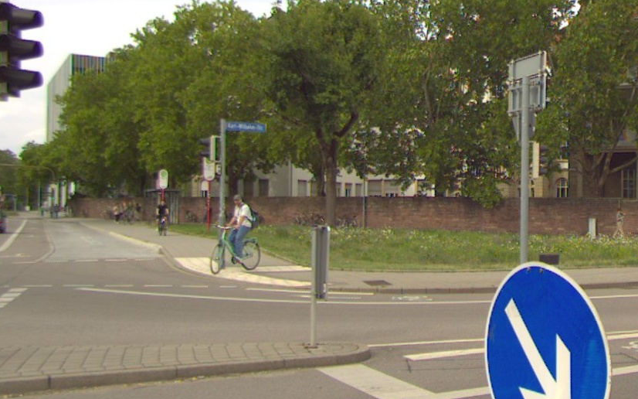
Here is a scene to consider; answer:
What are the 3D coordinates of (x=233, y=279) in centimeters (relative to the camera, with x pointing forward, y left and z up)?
(1636, 165, -158)

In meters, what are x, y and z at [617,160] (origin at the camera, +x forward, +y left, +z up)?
(45.46, -18.73, 2.39)

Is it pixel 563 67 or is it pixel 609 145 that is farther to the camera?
pixel 609 145

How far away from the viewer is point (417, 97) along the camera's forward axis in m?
52.0

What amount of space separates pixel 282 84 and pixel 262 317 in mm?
22063

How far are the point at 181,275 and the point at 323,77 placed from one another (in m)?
17.2

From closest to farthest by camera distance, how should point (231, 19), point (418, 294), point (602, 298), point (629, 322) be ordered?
point (629, 322) → point (602, 298) → point (418, 294) → point (231, 19)

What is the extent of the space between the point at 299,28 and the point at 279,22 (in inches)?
57.9

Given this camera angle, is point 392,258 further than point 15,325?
Yes

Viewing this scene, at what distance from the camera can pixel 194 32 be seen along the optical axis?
208 ft

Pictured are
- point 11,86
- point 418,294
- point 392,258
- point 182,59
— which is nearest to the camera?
point 11,86

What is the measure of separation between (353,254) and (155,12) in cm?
5801

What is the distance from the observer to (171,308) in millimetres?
12136

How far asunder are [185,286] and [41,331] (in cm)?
526

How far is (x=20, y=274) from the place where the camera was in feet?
53.6

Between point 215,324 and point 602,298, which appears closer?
point 215,324

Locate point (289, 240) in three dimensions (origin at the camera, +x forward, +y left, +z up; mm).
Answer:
(24109, 822, -1225)

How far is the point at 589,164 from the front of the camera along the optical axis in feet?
150

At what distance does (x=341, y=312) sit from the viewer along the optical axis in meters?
11.4

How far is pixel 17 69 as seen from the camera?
24.8ft

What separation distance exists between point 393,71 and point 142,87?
24.2 meters

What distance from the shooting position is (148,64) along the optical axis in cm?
6719

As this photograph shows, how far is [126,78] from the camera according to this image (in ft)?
223
